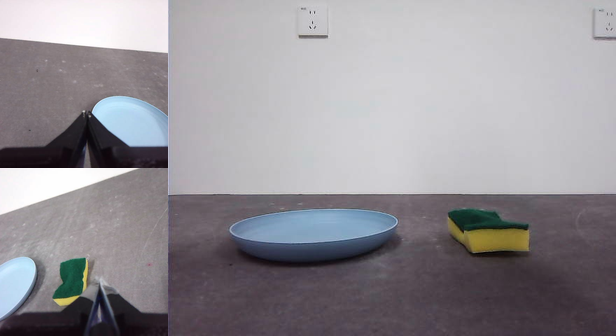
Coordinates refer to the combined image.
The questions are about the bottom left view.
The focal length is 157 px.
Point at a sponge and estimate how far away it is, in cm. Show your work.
Position in the image: (72, 279)
Edge pixels: (61, 279), (86, 285)
Apparent size = sqrt((86 - 61)**2 + (285 - 279)**2) = 26 px
True size ~ 6.0 cm
Distance from the camera = focal length * true size / apparent size = 157 * 6.0 / 26 = 36.2 cm
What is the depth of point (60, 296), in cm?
31.9
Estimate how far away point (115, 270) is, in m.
0.355
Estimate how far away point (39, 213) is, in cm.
73.6
